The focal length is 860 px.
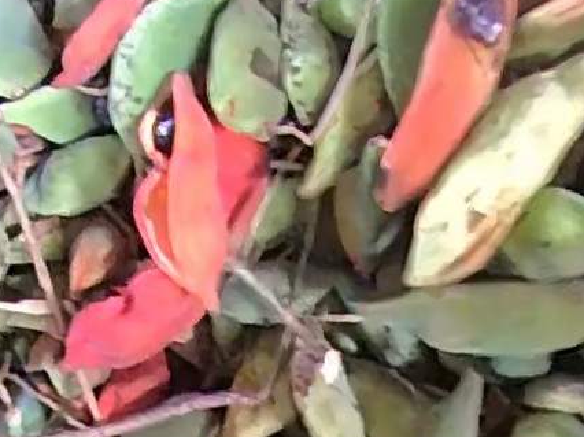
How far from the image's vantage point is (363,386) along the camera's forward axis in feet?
1.40

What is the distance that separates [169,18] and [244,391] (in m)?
0.19

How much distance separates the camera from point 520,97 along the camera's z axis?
34.2 centimetres

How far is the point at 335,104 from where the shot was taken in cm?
38.7

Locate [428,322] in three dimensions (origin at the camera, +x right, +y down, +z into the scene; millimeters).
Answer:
(55, 42, 366)

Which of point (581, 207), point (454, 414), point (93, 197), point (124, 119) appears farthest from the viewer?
point (93, 197)

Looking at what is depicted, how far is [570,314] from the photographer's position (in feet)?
1.19

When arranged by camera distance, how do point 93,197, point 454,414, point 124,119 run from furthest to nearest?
point 93,197
point 124,119
point 454,414

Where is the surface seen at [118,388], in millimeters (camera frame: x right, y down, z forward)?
(-95, 93, 466)

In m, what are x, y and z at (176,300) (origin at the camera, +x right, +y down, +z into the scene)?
(-0.054, 0.038, 0.398)

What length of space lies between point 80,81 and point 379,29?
0.17 m

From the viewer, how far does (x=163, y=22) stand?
16.74 inches

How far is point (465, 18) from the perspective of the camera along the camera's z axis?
338 millimetres

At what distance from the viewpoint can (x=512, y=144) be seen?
334 millimetres

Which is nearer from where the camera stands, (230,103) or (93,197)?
(230,103)

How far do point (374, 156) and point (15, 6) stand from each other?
269mm

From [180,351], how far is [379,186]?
6.70 inches

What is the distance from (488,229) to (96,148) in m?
0.23

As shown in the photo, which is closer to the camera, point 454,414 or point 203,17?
point 454,414

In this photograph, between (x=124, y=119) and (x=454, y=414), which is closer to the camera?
(x=454, y=414)

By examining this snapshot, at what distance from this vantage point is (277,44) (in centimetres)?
40.8

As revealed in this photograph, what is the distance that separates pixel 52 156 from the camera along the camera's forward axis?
473 mm

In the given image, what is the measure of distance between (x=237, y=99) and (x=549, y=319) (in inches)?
6.33
